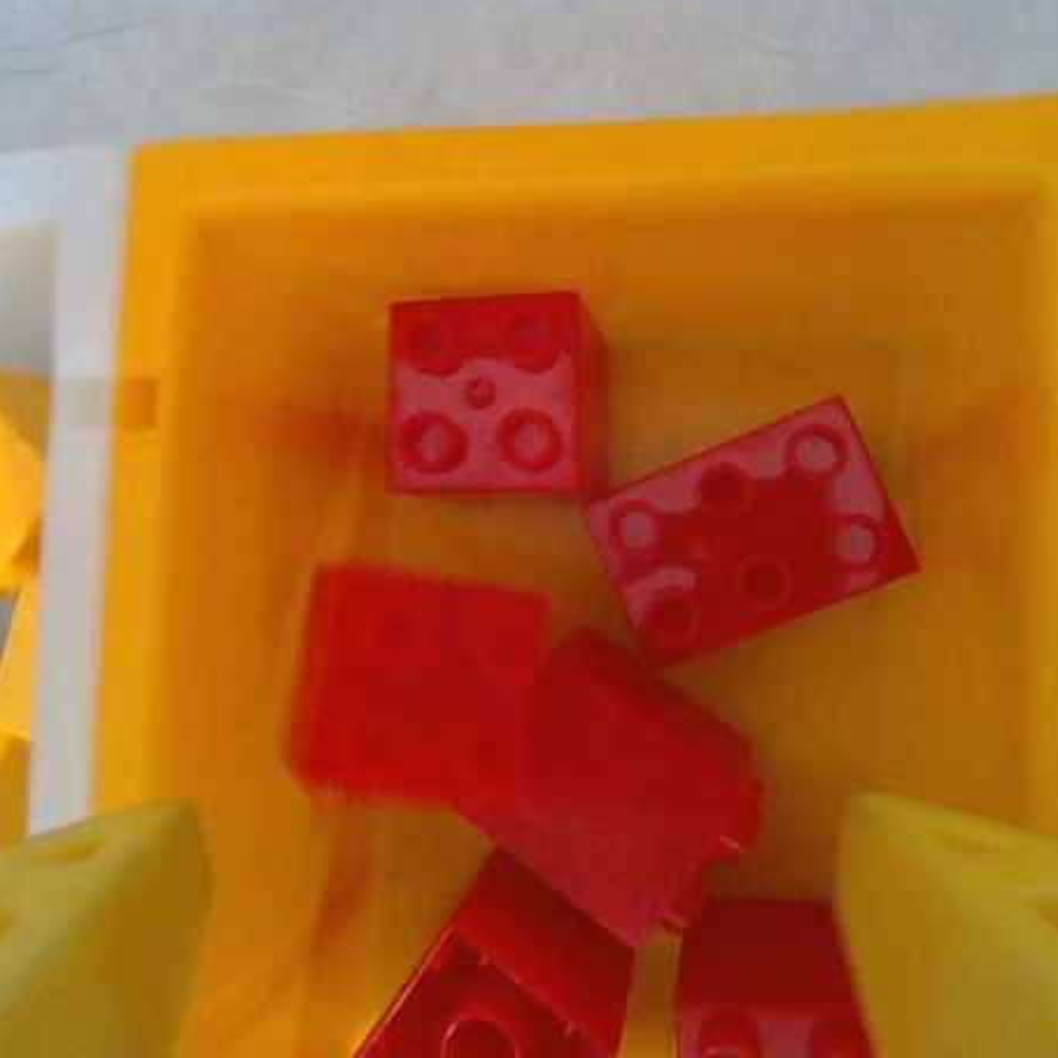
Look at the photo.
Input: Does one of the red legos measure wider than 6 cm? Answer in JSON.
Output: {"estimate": false}
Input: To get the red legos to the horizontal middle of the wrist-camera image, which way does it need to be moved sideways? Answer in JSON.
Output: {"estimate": "left"}
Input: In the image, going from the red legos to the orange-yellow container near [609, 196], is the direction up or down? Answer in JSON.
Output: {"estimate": "up"}
